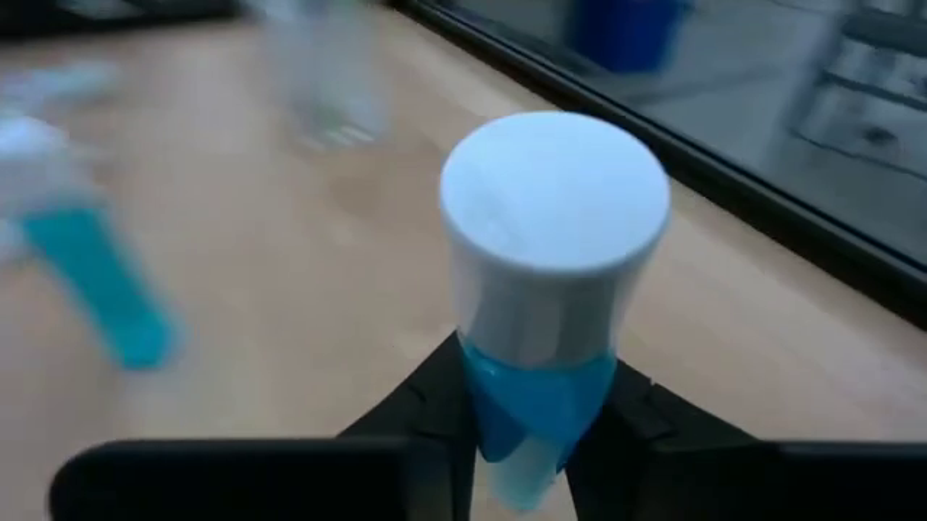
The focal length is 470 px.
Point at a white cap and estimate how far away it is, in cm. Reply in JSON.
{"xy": [555, 185], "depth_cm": 4.9}
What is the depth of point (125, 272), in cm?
16.4
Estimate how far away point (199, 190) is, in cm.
27.2
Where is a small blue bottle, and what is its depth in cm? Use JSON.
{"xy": [49, 200], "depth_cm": 13.5}
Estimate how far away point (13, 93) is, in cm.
33.5
